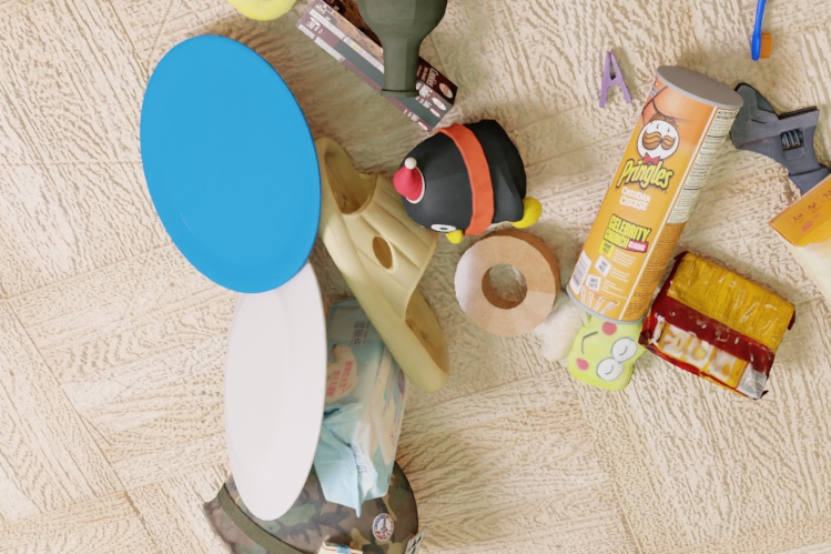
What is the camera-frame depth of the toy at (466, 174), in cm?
86.1
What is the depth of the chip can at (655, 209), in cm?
87.2
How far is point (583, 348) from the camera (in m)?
0.927
